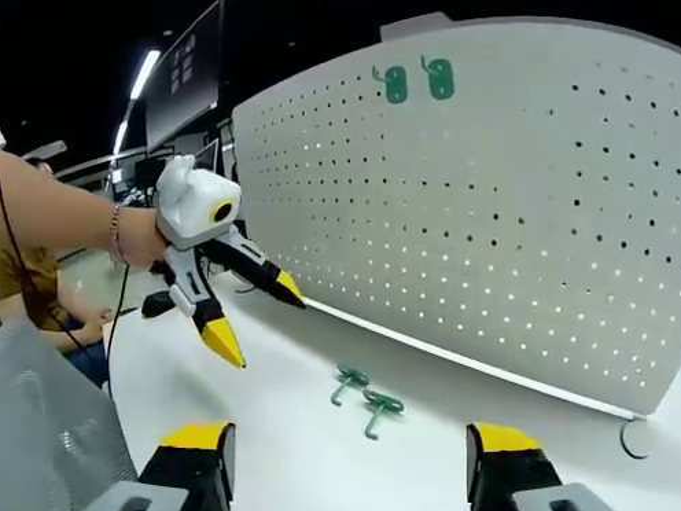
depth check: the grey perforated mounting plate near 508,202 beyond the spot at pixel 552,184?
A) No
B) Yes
B) Yes
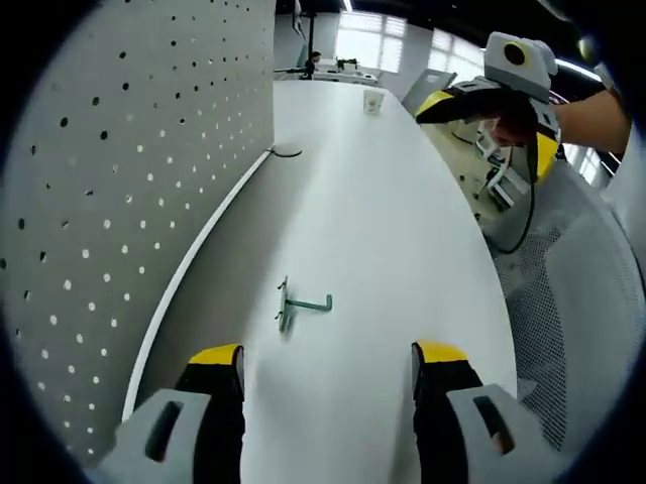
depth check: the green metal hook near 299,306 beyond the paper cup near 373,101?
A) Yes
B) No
B) No
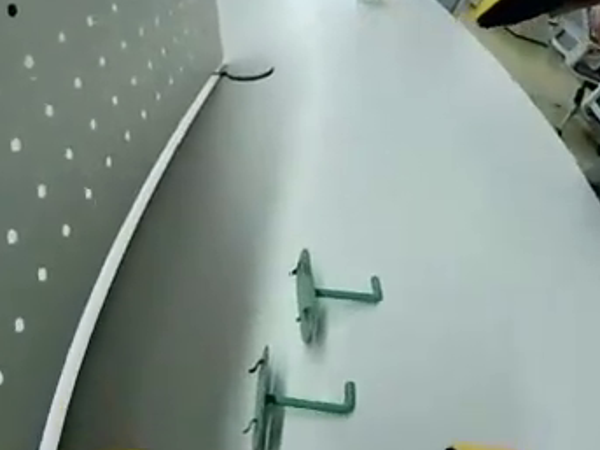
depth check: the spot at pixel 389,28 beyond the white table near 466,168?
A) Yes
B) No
A) Yes
